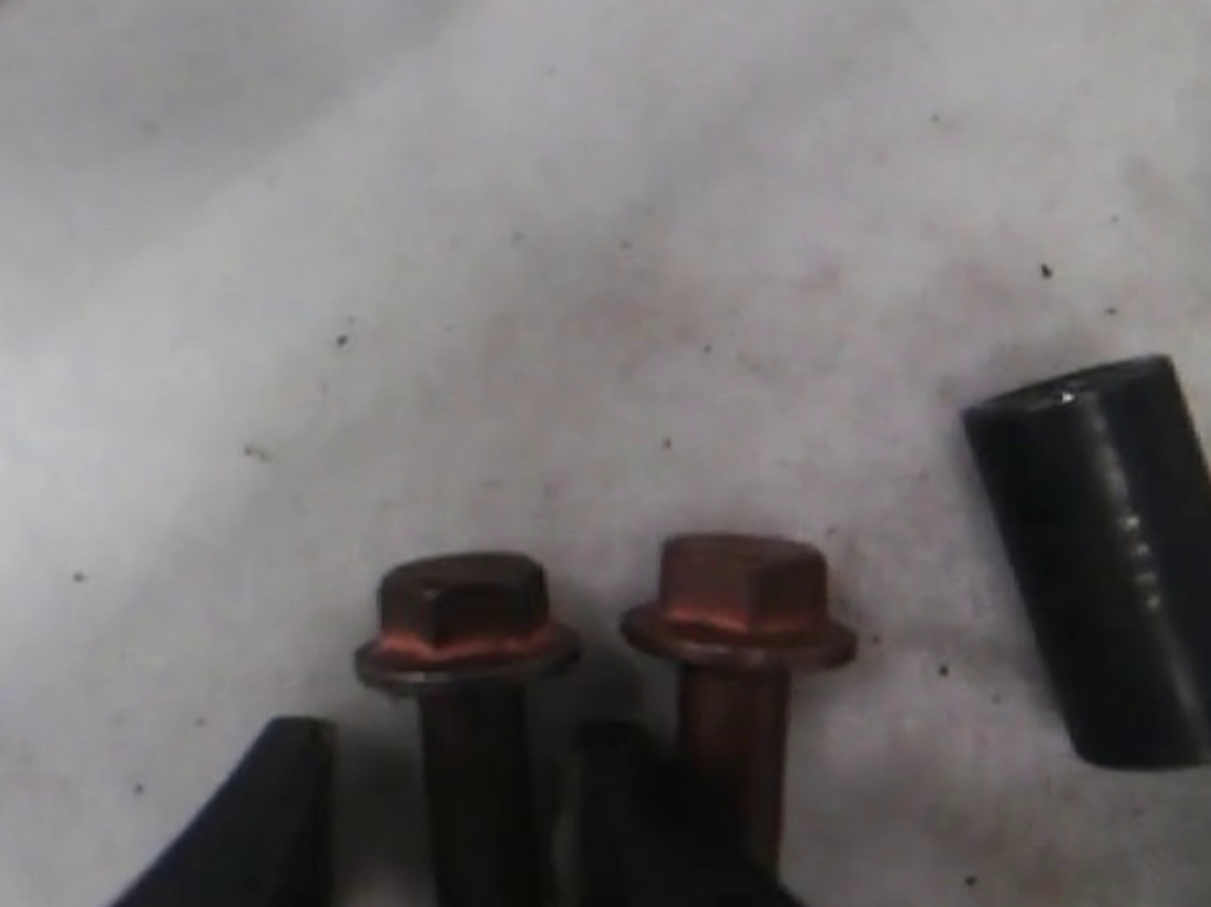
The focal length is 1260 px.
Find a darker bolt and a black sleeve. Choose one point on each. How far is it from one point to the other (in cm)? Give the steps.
Darker bolt: pixel (474, 787), depth ≈ 11.1 cm
Black sleeve: pixel (1114, 562), depth ≈ 10.7 cm
Offset in the image plane ≈ 5.7 cm
Depth offset = 11.1 - 10.7 = 0.4 cm
Straight-line distance = √(offset in the image plane² + depth offset²) = √(5.7² + 0.4²) = 5.7 cm
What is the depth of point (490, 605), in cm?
10.8
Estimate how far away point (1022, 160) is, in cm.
12.2
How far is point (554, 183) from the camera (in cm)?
12.2
